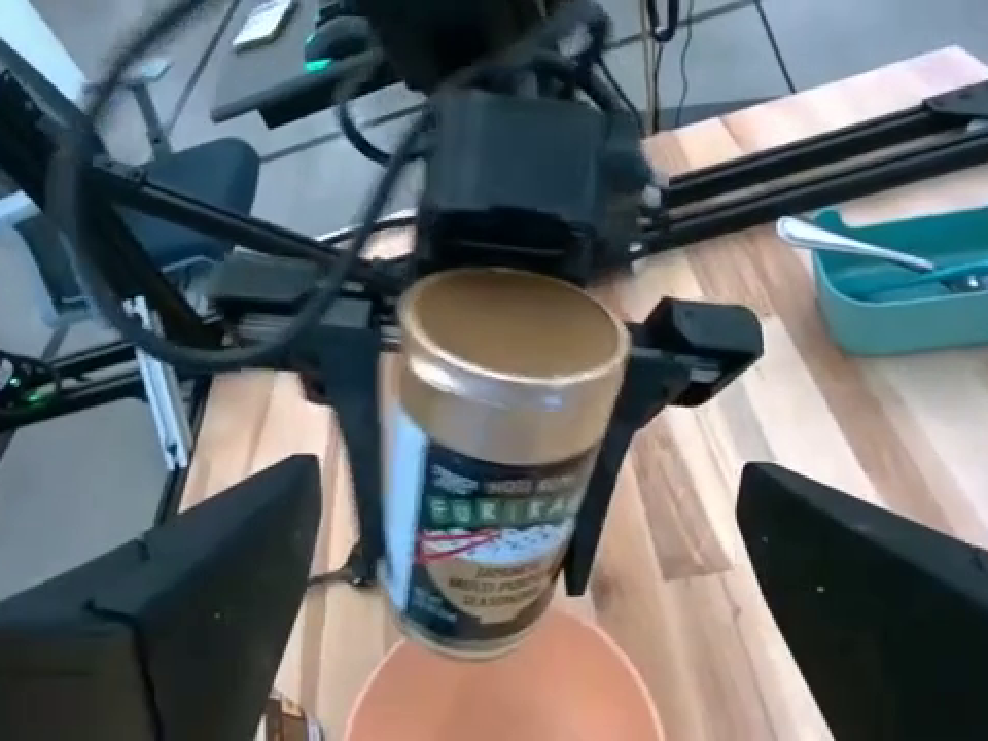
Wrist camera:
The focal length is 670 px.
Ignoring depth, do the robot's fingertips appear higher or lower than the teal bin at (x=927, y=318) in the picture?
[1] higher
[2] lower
[2]
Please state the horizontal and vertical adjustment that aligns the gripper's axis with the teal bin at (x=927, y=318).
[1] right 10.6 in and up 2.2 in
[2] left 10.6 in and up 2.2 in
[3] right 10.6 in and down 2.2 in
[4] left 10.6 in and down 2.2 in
[3]
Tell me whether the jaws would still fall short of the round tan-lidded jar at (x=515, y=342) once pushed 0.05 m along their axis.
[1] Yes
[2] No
[1]
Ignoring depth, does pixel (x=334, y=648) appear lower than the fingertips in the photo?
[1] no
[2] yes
[2]
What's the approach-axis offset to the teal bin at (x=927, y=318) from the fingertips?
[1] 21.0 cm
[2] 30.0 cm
[2]
